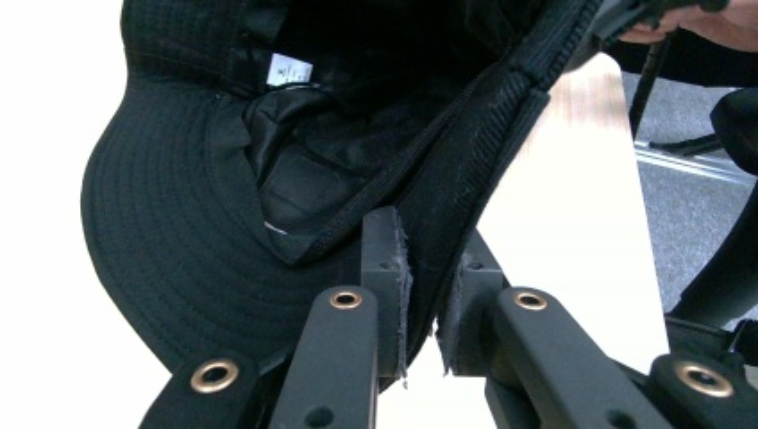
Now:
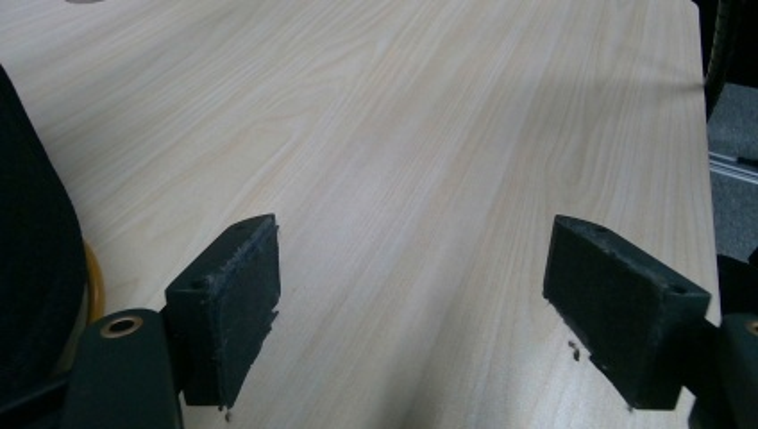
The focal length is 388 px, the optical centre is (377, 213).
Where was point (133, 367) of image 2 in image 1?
on the gripper
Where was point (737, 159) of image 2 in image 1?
[648, 144]
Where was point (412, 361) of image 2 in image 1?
out of view
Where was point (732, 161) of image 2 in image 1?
[644, 146]
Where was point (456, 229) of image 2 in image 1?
out of view
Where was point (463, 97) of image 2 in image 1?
hidden
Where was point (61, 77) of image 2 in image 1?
out of view
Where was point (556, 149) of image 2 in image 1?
hidden
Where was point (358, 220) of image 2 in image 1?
out of view
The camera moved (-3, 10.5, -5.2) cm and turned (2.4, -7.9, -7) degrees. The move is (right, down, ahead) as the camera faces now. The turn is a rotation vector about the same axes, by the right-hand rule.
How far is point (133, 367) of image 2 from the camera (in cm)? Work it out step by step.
In image 1: it moves with the camera, so can't triangulate
Estimated depth ≈ 5.5 cm
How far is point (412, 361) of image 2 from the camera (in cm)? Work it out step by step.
In image 1: out of view, so can't triangulate
Estimated depth ≈ 15.0 cm
